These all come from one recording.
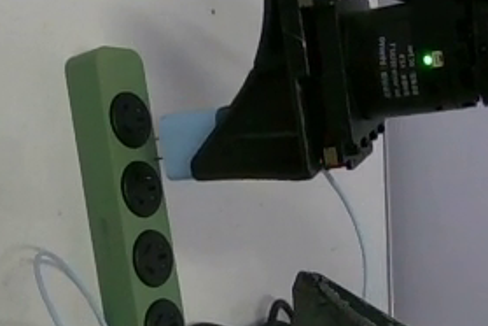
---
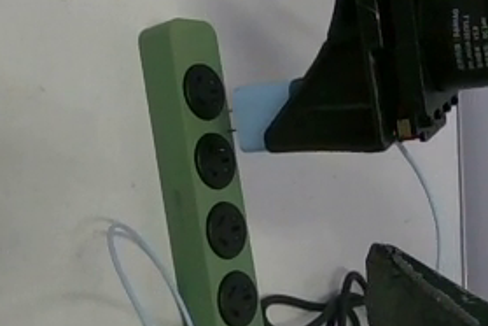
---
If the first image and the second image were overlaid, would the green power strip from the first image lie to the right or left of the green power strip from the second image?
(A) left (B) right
(A)
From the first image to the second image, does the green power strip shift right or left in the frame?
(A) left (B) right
(B)
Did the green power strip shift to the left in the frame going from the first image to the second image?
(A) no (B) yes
(A)
